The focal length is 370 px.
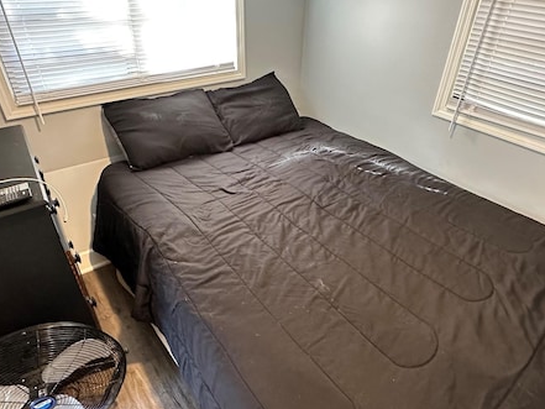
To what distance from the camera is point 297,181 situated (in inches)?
73.4

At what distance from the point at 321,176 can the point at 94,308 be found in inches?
54.5

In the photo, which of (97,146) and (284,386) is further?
(97,146)

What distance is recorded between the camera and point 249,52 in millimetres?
2470

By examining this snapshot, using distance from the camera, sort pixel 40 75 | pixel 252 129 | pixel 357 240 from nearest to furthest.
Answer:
1. pixel 357 240
2. pixel 40 75
3. pixel 252 129

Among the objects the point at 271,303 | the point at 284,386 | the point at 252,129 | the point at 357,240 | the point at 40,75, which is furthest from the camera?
the point at 252,129

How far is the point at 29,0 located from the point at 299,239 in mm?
1639

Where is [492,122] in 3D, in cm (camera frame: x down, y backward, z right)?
(-39, -181, 107)

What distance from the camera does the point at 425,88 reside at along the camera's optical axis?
2.02 meters

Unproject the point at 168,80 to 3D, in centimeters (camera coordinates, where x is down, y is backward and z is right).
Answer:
(-74, -224, -63)

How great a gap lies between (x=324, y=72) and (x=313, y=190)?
1.17 metres

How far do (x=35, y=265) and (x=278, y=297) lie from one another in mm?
896

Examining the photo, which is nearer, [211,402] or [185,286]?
[211,402]

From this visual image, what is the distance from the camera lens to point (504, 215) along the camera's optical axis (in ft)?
5.35

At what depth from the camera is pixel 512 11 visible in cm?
163

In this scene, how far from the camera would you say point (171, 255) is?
1.39 metres

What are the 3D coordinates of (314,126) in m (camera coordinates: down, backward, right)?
(-0.53, -2.53, 0.29)

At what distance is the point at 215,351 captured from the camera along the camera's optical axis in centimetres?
108

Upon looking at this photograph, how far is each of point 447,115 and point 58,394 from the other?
7.01ft

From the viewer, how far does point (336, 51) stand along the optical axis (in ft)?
8.00

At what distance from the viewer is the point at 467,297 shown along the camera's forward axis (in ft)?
4.07

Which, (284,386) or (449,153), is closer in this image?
(284,386)

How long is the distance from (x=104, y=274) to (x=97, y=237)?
0.35 m
